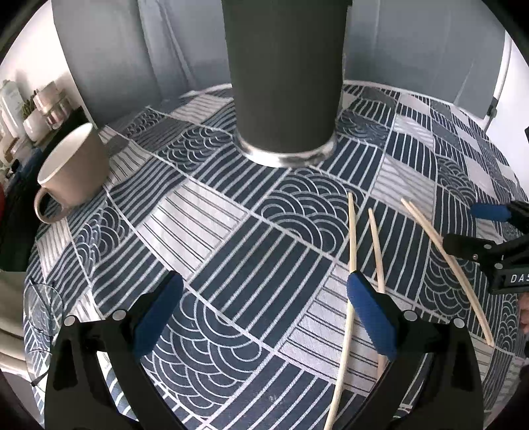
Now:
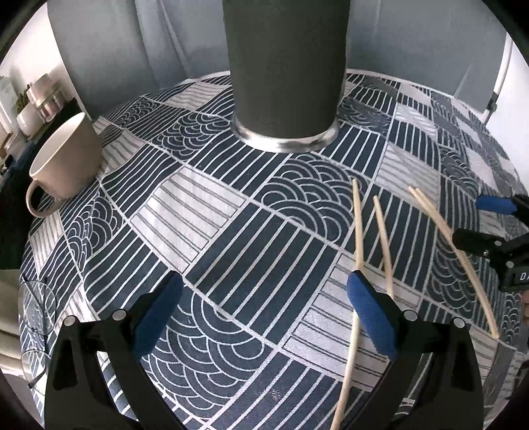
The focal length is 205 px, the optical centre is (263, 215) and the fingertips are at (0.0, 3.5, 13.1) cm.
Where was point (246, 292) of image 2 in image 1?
[245, 299]
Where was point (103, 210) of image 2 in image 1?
[110, 219]
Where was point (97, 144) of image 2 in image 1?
[103, 154]
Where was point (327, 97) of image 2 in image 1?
[326, 108]
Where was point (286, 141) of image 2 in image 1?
[286, 156]
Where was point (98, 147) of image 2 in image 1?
[104, 156]
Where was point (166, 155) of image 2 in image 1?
[171, 168]
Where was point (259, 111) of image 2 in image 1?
[260, 124]
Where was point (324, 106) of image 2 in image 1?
[322, 118]
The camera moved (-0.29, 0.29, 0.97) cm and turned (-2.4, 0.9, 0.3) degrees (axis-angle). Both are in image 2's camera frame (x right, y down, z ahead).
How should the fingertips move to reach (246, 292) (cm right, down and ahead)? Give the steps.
Match in image 1: (245, 299)
Lens distortion: small
Corrected for the turn = (245, 299) rotated by (2.4, -0.9, -0.3) degrees = (242, 289)
Disparity in x = 242 − 246 = -4 px, too small to triangulate
Depth ≈ 11.8 cm
Right of the camera ≈ -1.0 cm
Down from the camera ≈ 4.6 cm
Offset = (right, down, depth) − fingertips = (-1.0, 4.6, 11.8) − (0.0, 3.5, 13.1) = (-1.0, 1.1, -1.3) cm
If I closed now, would that point be between the fingertips? yes
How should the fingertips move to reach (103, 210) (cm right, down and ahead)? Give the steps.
Match in image 1: (110, 219)
Lens distortion: too large to triangulate
Depth ≈ 15.3 cm
Right of the camera ≈ -15.5 cm
Down from the camera ≈ -0.5 cm
Offset = (right, down, depth) − fingertips = (-15.5, -0.5, 15.3) − (0.0, 3.5, 13.1) = (-15.5, -4.0, 2.2) cm
If I closed now, would that point be between the fingertips? no
